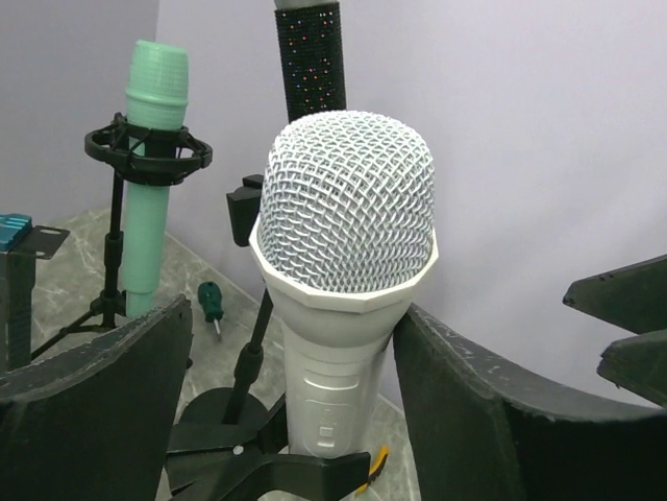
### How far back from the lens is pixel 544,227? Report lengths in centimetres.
48.5

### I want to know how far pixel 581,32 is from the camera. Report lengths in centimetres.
41.3

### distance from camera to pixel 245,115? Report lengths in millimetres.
634

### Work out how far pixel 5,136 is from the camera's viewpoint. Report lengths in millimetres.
562

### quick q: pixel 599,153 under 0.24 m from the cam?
No.

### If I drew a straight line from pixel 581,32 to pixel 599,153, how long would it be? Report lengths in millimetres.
111

